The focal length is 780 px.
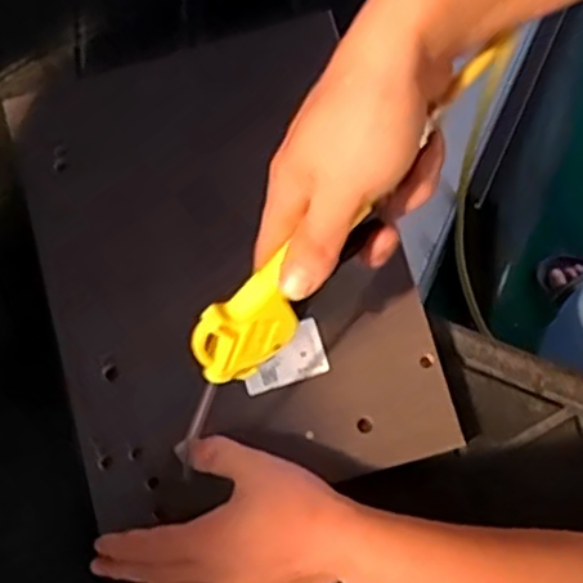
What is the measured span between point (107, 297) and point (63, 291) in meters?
0.031

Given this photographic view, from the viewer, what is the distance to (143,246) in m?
0.601

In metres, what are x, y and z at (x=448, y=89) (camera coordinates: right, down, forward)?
(0.077, -0.098, 0.383)

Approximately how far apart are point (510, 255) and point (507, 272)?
0.104ft

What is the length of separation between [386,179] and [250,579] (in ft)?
0.933

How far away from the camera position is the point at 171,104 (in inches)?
24.52

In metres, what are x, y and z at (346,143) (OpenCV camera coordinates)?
(0.025, -0.066, 0.355)

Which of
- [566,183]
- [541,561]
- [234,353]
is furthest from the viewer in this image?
[566,183]

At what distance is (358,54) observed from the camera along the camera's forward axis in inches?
13.92

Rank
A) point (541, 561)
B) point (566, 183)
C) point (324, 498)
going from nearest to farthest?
point (541, 561) < point (324, 498) < point (566, 183)

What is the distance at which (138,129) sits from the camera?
24.33 inches

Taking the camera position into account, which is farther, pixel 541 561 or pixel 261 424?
pixel 261 424

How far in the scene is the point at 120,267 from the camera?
596 millimetres

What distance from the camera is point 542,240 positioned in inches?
57.36

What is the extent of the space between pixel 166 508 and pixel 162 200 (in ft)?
0.746

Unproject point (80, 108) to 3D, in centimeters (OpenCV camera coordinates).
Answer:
(-15.9, -13.8, 62.6)

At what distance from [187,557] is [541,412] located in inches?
10.53

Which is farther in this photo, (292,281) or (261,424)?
(261,424)

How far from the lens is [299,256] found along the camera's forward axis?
38.7 centimetres

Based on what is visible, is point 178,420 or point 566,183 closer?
point 178,420

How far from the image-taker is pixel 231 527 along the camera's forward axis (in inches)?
19.91

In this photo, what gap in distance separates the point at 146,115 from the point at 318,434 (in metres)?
0.278

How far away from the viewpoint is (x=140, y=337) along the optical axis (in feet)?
1.919
